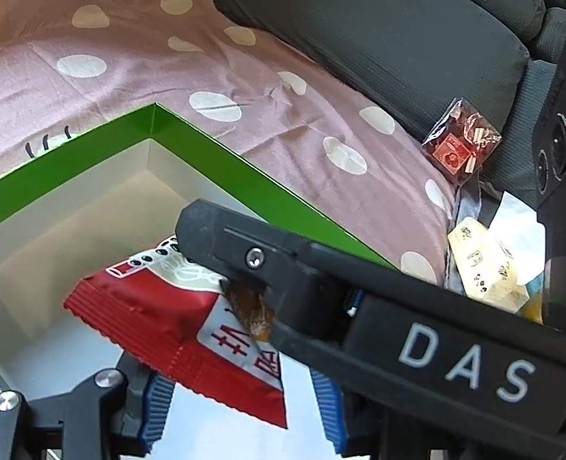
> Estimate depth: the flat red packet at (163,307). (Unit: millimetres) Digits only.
79
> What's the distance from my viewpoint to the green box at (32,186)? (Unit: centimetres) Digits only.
18.0
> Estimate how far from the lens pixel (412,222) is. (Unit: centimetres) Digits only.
41.9
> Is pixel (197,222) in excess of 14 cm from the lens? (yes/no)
no
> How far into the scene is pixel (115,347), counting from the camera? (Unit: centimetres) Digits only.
19.0
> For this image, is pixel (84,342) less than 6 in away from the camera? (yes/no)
no
